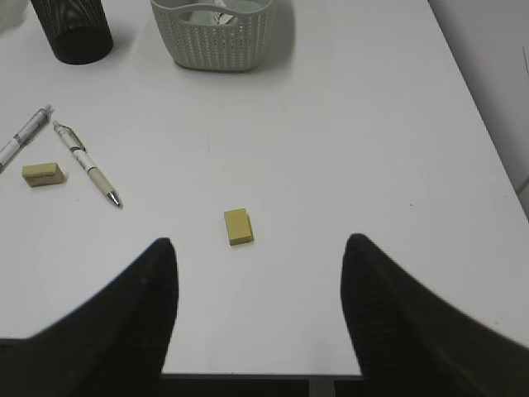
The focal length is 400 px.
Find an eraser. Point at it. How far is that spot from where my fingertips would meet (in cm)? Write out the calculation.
Where the fingertips would meet: pixel (262, 268), depth ≈ 12.1 cm
Eraser: pixel (238, 227), depth ≈ 37.5 cm
Forward = object depth - fingertip depth = 37.5 - 12.1 = 25.4 cm
Right of the fingertips ≈ -2.5 cm
Down from the fingertips ≈ 1.5 cm
Distance = √(forward² + right² + down²) = √(25.4² + (-2.5)² + 1.5²) = 25.6 cm
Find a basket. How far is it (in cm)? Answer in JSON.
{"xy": [219, 45], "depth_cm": 48.8}
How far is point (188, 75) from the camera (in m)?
0.524
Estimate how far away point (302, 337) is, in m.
0.326
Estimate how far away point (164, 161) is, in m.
0.435
